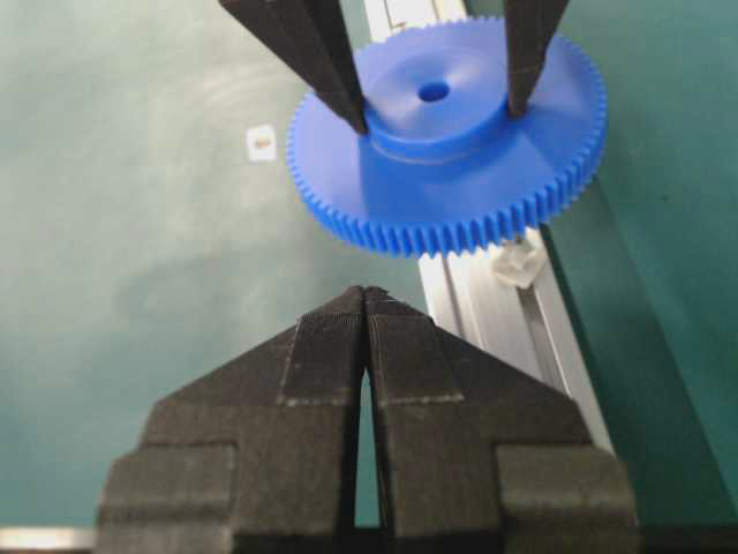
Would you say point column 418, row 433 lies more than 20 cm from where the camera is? no
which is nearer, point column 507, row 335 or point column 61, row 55 point column 507, row 335
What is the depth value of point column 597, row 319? about 34.8 cm
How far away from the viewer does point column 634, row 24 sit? about 46.7 cm
